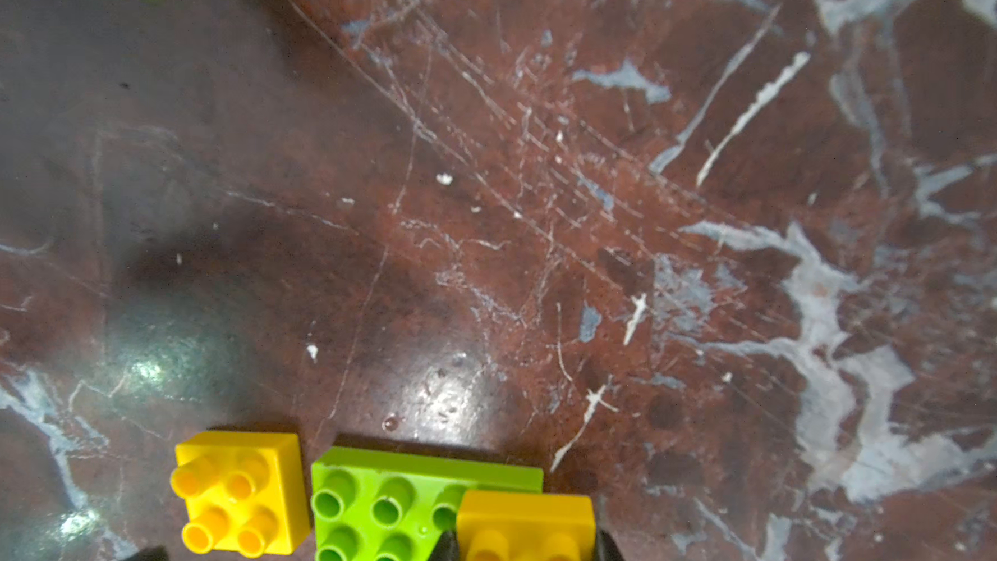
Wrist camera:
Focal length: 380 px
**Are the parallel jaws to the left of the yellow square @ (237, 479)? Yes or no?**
No

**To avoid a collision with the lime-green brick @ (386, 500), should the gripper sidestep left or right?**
right

